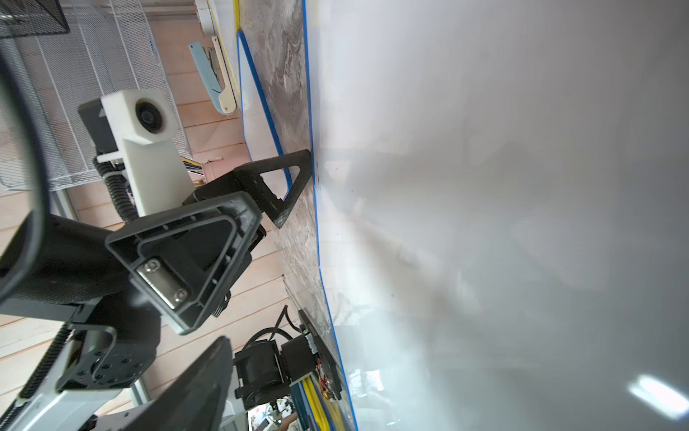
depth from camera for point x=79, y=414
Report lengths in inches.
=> approximately 9.3 inches
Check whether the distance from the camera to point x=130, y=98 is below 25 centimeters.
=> yes
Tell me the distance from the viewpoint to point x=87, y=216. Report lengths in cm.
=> approximately 58.3 centimeters
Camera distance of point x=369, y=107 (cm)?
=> approximately 10.8 centimeters
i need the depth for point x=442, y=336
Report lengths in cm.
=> approximately 11.7 centimeters
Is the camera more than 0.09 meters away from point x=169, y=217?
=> yes
